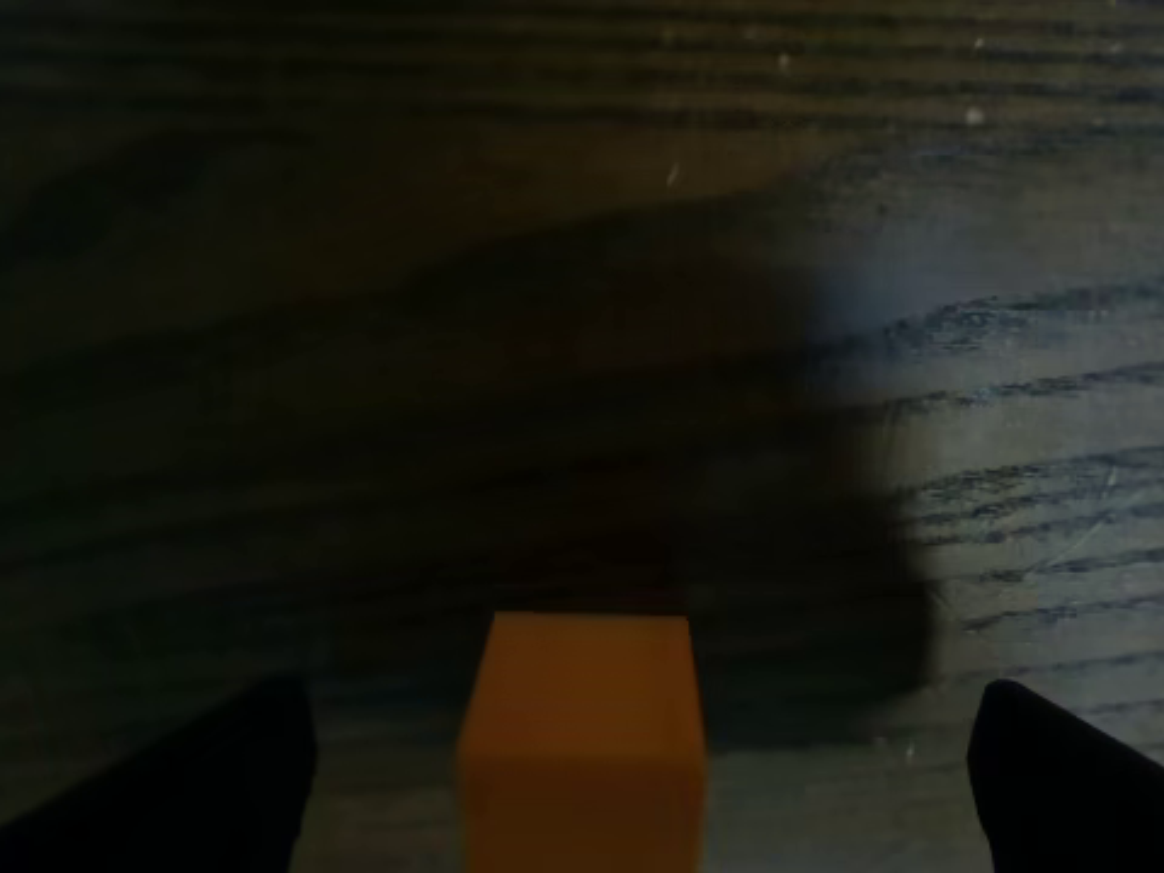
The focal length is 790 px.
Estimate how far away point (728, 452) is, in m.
0.10
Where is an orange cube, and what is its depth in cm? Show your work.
Pixel: (580, 743)
Edges: (459, 742), (704, 742)
Size in pixels = 704 - 459 = 245 px
Actual size ≈ 2.4 cm
Distance from the camera = focal length × actual size / size in pixels = 790 × 2.4 / 245 = 7.7 cm
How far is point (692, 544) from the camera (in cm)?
10.0
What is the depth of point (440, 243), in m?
0.09
